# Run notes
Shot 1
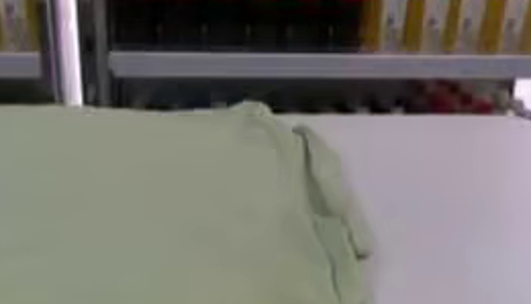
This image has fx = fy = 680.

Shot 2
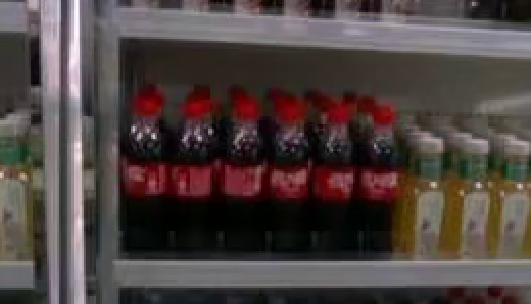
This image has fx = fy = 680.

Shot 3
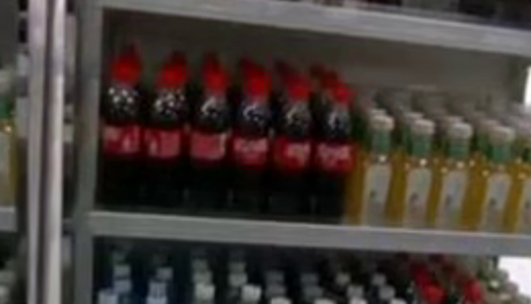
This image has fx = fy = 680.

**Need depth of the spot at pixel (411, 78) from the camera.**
151.8cm or so.

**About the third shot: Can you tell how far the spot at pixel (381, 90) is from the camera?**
That's 146.4cm.

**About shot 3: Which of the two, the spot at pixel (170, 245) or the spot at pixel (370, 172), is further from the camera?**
The spot at pixel (170, 245), by depth.

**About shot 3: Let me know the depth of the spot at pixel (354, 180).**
That's 118.2cm.

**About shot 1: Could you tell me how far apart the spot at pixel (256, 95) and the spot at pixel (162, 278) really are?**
They're about 104.7cm apart.

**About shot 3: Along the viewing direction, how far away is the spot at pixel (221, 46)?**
Maybe 142.8cm.

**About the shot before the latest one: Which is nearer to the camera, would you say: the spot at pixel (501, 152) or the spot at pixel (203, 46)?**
Looks like the spot at pixel (501, 152).

